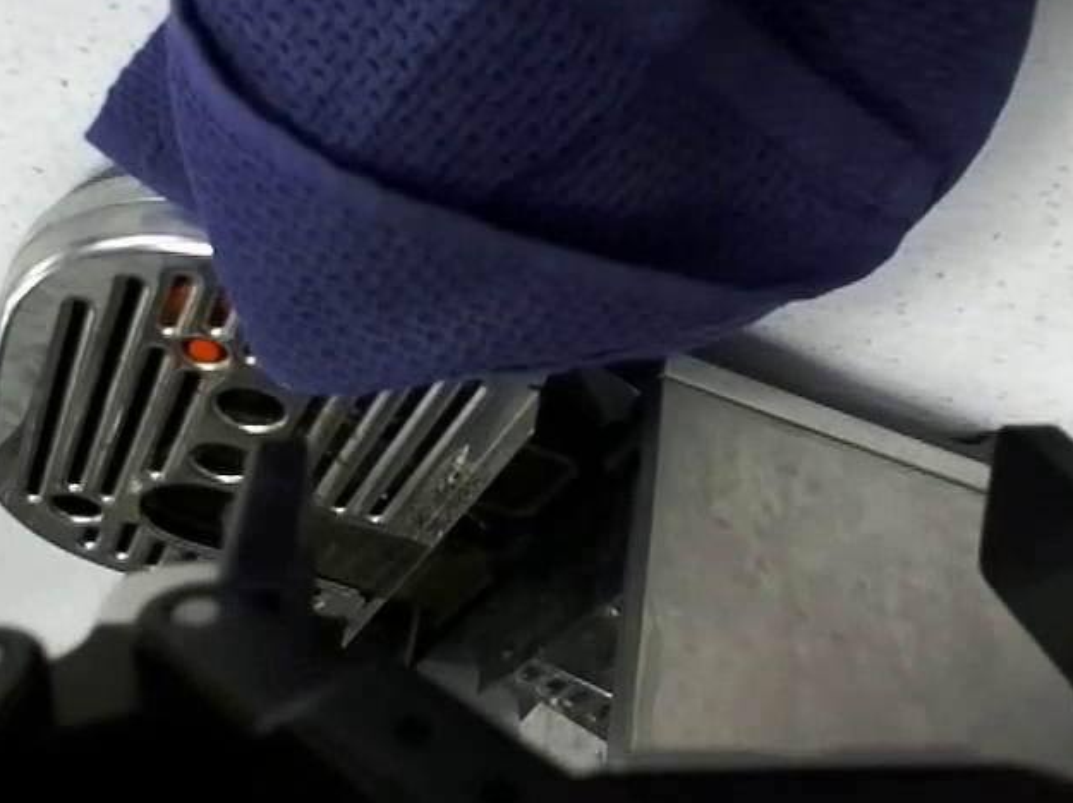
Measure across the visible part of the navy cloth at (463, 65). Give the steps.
True span ≈ 18.4 cm
Edge pixels: (129, 65), (1017, 65)
Span in pixels = 1017 - 129 = 888 px
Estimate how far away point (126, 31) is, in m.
0.296
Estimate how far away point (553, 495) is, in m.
0.360
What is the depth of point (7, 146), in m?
0.332
